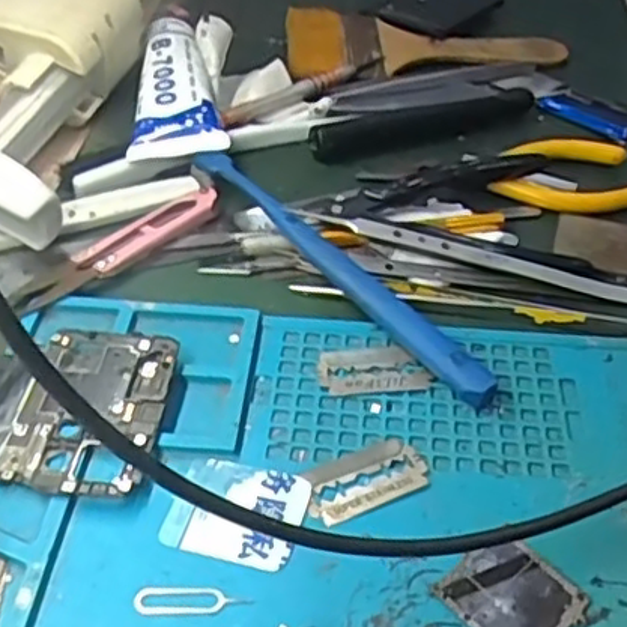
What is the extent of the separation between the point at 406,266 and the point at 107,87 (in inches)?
7.54

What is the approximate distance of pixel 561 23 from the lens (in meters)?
0.531

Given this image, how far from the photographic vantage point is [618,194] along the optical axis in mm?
385

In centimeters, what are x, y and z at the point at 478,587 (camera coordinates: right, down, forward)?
(4.9, 8.1, 24.3)

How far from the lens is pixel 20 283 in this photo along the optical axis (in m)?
0.345

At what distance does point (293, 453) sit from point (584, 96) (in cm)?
29.7

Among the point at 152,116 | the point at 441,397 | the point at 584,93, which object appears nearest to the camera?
the point at 441,397

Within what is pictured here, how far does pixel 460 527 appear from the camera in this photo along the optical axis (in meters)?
0.259

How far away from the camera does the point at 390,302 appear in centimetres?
32.0

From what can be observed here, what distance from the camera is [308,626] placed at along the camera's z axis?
23.5 centimetres

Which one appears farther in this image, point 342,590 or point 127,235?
point 127,235

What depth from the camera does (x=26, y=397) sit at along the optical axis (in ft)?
0.945

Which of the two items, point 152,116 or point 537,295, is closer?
point 537,295

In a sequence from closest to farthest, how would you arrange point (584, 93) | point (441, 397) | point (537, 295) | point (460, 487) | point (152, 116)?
point (460, 487) → point (441, 397) → point (537, 295) → point (152, 116) → point (584, 93)

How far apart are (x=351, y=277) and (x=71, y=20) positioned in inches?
7.49

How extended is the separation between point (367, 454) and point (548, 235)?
0.160 m

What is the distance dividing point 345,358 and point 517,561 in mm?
100

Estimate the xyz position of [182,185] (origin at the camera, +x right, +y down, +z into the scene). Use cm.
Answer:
(-5.9, -5.8, 38.7)

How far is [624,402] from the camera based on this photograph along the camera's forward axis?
0.983ft

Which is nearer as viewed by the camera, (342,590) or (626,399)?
(342,590)

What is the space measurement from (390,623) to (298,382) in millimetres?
97

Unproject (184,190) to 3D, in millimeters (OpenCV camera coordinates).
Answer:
(-58, -55, 386)

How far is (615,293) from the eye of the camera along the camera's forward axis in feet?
1.118
